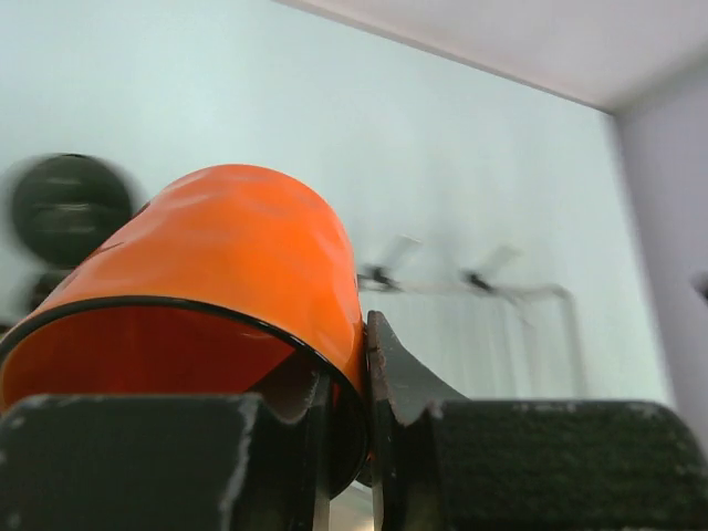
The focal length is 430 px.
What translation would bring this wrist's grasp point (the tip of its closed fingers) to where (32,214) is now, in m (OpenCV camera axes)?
(-0.254, -0.061, 0.187)

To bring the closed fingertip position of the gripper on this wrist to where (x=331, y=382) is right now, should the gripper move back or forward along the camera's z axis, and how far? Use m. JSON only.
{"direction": "back", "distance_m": 0.052}

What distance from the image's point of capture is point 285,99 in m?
0.52

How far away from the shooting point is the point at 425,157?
598 mm

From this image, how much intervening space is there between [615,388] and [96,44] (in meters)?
0.82

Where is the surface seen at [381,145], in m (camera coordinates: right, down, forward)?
(0.031, -0.162, 0.567)

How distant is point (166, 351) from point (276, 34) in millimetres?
512

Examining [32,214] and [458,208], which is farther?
[458,208]

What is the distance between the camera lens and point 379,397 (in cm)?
7.8

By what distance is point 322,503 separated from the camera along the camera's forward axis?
86 mm

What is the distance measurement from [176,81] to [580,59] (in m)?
0.66

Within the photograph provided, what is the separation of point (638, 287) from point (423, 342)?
1.592ft

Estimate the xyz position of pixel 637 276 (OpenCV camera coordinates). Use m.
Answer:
(0.502, 0.013, 0.767)

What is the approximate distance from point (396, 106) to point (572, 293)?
393 mm

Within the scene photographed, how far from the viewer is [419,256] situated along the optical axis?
0.55m

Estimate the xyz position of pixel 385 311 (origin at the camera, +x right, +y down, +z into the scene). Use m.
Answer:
(0.033, 0.050, 0.510)

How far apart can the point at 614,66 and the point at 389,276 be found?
1.994ft

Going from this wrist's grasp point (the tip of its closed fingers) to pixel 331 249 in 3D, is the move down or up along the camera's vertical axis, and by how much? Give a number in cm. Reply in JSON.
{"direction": "up", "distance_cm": 2.3}

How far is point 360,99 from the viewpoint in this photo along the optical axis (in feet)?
1.87

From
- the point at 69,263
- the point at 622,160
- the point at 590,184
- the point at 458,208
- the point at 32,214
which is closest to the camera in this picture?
the point at 32,214

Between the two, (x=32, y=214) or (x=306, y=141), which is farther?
(x=306, y=141)

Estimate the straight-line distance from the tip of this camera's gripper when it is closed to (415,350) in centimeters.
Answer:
38.3

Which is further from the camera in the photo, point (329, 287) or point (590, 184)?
point (590, 184)

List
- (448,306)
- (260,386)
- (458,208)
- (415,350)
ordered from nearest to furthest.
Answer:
(260,386) → (415,350) → (448,306) → (458,208)

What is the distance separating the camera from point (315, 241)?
119 mm

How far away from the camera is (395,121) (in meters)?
0.59

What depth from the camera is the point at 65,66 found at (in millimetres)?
414
